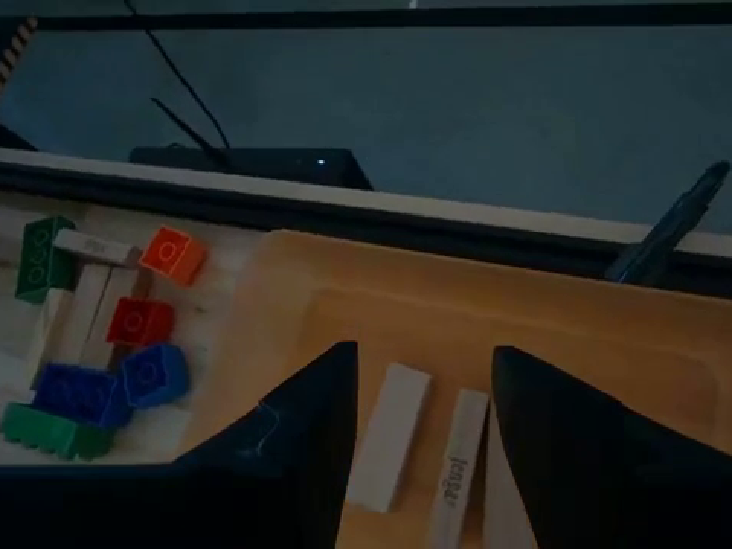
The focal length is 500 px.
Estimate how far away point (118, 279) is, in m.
0.359
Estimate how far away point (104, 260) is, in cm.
35.9
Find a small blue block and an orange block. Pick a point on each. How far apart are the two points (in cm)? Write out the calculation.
Small blue block: at (154, 366), depth ≈ 31.6 cm
Orange block: at (174, 256), depth ≈ 34.5 cm
Gap in the image plane ≈ 7.1 cm
Depth gap = 34.5 − 31.6 = 2.9 cm
Total distance = √(gap in the image plane² + depth gap²) = √(7.1² + 2.9²) = 7.7 cm
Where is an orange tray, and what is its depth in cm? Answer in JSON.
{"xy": [700, 359], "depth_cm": 25.2}
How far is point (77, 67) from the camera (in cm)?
191.5
